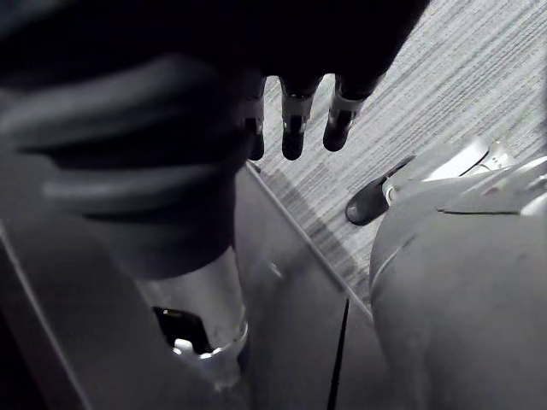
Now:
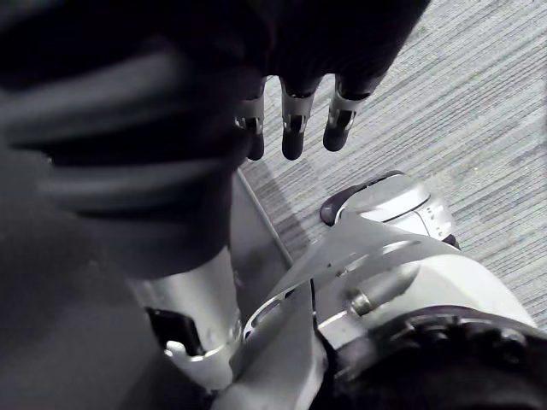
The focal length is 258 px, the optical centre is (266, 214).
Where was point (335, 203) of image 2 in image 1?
[359, 201]
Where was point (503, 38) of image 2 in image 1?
[500, 11]
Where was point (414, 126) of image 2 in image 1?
[425, 113]
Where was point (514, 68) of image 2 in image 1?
[517, 37]
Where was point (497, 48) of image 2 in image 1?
[495, 22]
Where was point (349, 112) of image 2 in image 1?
on the gripper
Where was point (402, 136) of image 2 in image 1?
[414, 124]
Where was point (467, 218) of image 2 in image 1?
hidden
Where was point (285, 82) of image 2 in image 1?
on the gripper
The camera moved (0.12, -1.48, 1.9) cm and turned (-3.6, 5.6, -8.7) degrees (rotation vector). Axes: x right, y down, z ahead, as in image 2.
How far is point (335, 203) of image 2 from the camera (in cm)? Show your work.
Match in image 1: (359, 201)
Lens distortion: small
Without the rotation = (359, 201) rotated by (3.6, -5.6, 8.7) degrees = (334, 197)
Shift in y = 197 - 203 = -6 px, too small to triangulate
Depth ~ 55.1 cm
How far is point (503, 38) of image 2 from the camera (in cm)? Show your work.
Match in image 1: (500, 11)
Lens distortion: too large to triangulate
Depth ~ 49.0 cm
